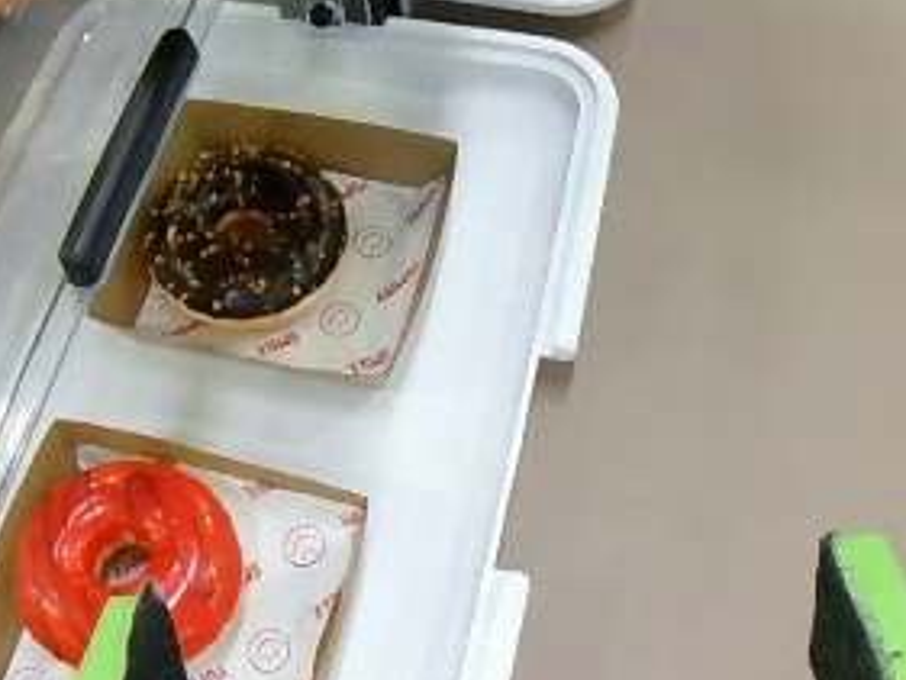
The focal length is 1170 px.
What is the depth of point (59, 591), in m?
0.436
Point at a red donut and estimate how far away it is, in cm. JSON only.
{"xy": [117, 530], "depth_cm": 45.1}
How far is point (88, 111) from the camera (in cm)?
61.1
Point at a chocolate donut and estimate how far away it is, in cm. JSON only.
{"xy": [246, 233], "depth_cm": 53.3}
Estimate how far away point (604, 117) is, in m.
0.561
